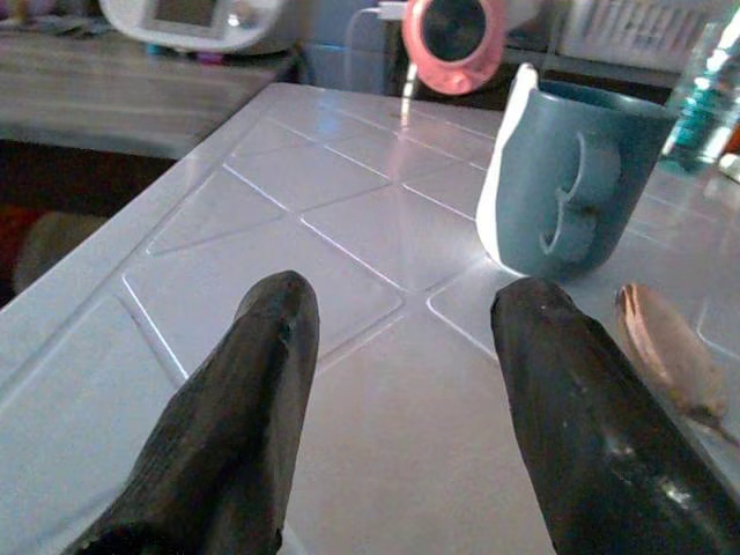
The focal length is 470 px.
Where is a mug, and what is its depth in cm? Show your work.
Pixel: (576, 149)
Opposite edges: (491, 159), (635, 204)
Size in pixels = √((635 - 491)² + (204 - 159)²) = 151 px
Physical size ≈ 7.1 cm
Depth = focal length × physical size / size in pixels = 470 × 7.1 / 151 = 22.1 cm
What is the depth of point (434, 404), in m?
0.155
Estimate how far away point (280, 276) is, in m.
0.093
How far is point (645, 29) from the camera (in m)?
0.599
